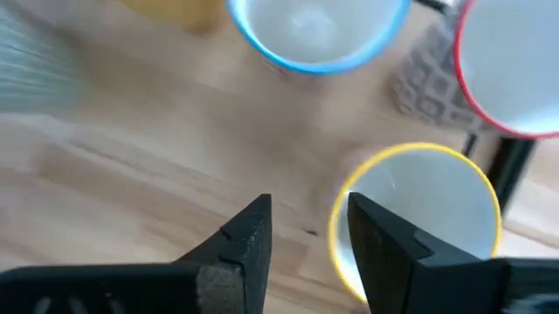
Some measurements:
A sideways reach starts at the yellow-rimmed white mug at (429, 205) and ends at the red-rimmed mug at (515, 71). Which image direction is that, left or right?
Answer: Right
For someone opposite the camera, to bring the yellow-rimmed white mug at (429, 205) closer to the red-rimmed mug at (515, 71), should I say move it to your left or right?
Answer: Left
